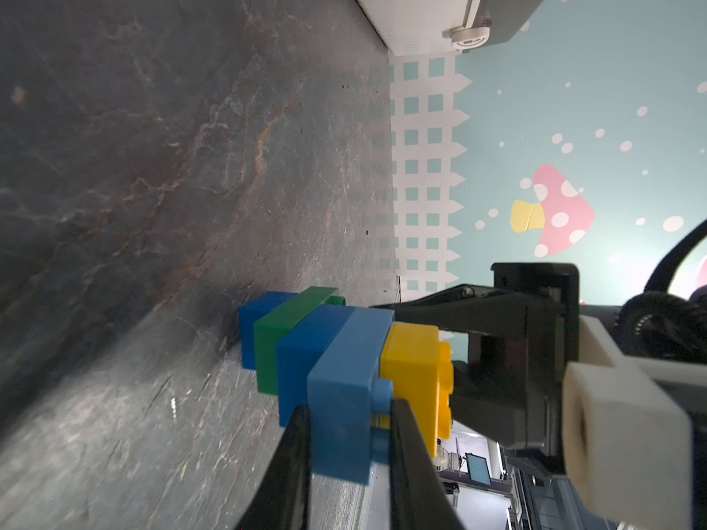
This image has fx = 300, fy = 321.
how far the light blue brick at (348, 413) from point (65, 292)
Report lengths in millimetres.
83

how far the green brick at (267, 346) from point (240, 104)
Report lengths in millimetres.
111

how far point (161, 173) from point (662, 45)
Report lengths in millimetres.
757

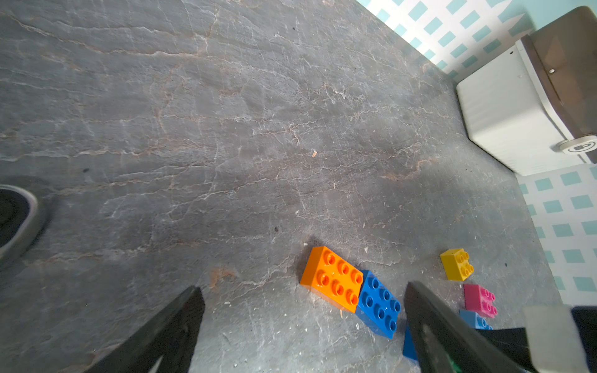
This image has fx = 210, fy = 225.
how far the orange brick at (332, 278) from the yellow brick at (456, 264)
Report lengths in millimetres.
210

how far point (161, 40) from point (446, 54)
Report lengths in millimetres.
666

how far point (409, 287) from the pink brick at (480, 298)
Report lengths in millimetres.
288

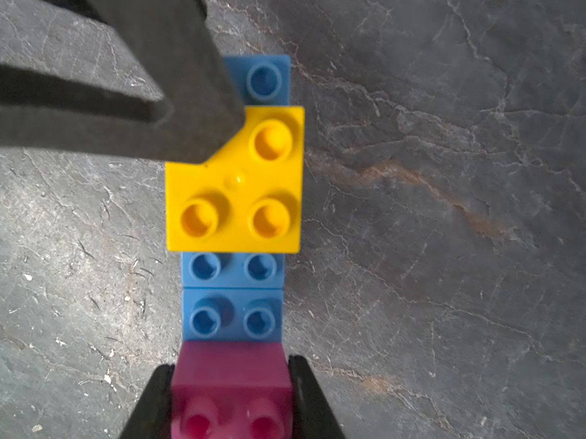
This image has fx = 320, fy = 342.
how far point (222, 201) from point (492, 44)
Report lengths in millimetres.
172

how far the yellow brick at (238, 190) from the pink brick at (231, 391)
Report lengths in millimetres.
49

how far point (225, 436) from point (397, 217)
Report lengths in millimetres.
136

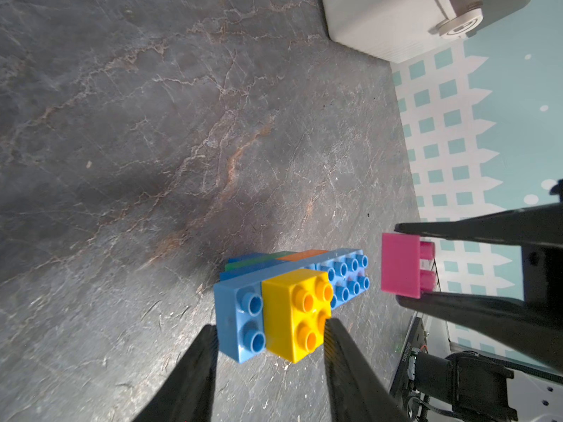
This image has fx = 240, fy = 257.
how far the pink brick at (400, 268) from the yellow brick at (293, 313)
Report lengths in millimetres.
69

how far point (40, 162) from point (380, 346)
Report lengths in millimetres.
463

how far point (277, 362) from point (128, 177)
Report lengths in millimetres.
198

